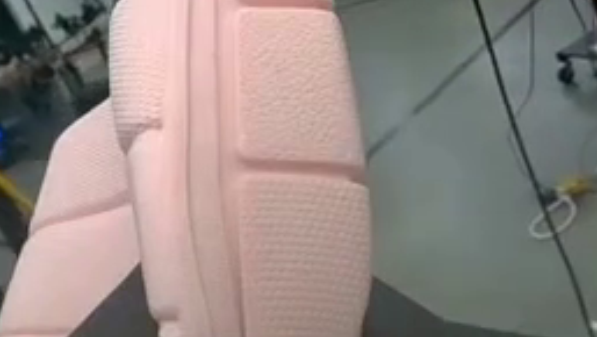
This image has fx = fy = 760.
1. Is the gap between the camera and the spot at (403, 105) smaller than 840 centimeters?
Yes
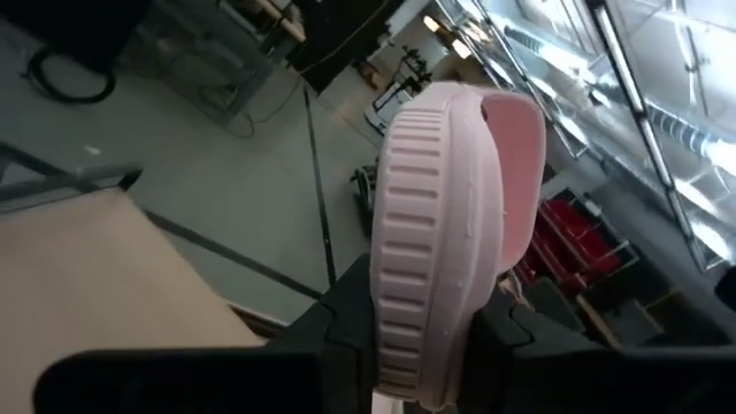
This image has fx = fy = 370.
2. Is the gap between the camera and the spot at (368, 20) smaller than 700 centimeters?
Yes
